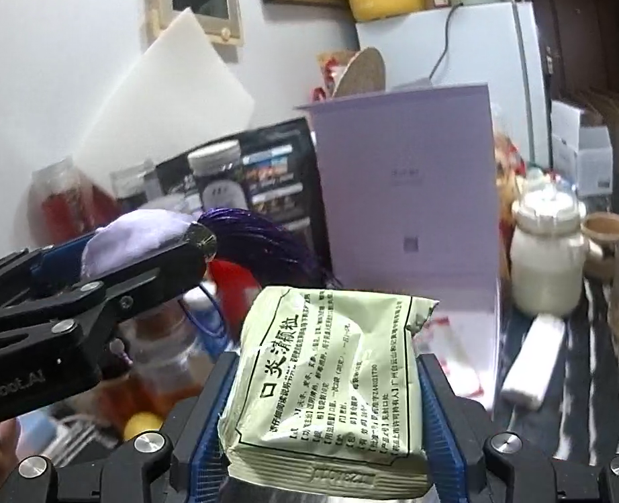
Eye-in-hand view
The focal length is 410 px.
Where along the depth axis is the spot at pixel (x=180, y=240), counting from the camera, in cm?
15.1 cm
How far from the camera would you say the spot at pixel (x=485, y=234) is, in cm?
46.4 cm
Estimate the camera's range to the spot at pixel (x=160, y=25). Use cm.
55.6 cm
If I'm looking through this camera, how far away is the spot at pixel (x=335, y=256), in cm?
55.7 cm
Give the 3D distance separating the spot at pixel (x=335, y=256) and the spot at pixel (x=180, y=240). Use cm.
41.4 cm
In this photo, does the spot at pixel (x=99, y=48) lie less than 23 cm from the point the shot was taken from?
No
